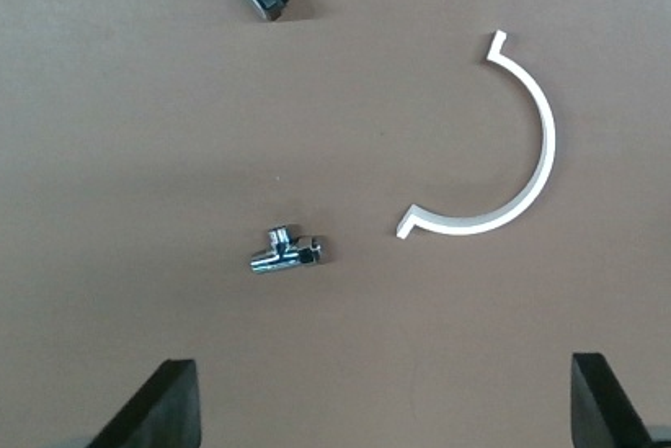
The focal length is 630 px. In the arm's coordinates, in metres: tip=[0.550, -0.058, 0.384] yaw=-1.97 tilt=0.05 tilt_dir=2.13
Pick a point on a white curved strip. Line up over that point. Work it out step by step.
White curved strip: at (417, 218)
Spot straight below the gripper: (429, 144)
Offset right in the image ~ -0.012 m
Offset up in the image ~ -0.062 m
Image right, in the arm's axes = (cos(yaw), sin(yaw)) = (cos(-1.97), sin(-1.97)) = (-0.389, -0.921)
Image up, in the arm's axes = (-sin(yaw), cos(yaw)) = (0.921, -0.389)
Move = offset right * image right + offset up * image up = -0.012 * (-0.389, -0.921) + (-0.062) * (0.921, -0.389) = (-0.052, 0.035) m
Target = tip + move = (0.550, -0.058) + (-0.052, 0.035) = (0.498, -0.023) m
Distance to move = sqrt((-0.052)**2 + 0.035**2) = 0.063 m
Lined up before moving (within 0.02 m)? 0.063 >= 0.02, so no
